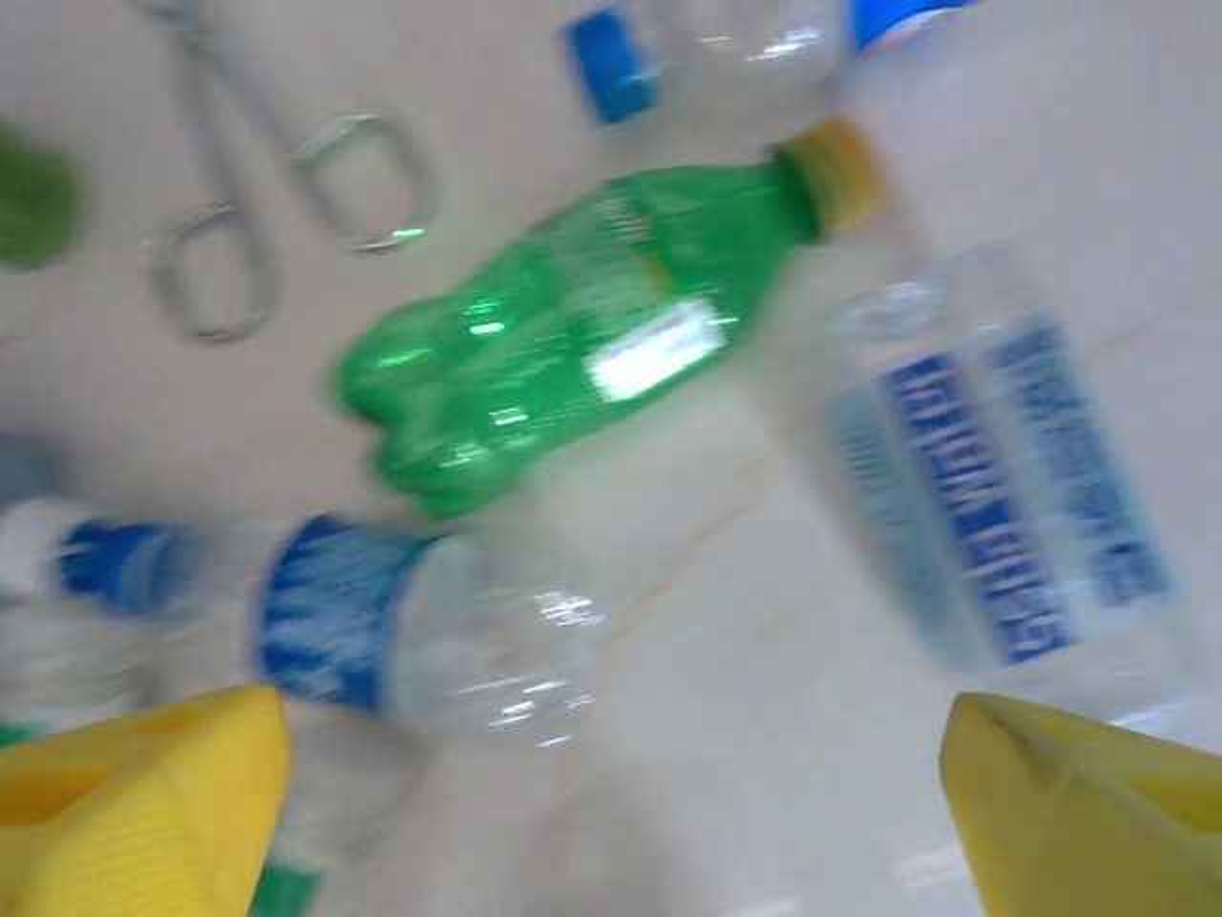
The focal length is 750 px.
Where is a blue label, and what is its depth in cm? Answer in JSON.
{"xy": [340, 577], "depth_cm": 20.4}
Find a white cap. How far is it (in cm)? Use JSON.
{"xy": [35, 526], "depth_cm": 22.9}
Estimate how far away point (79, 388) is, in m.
0.277
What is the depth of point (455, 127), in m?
0.259
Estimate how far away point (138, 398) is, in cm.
27.3
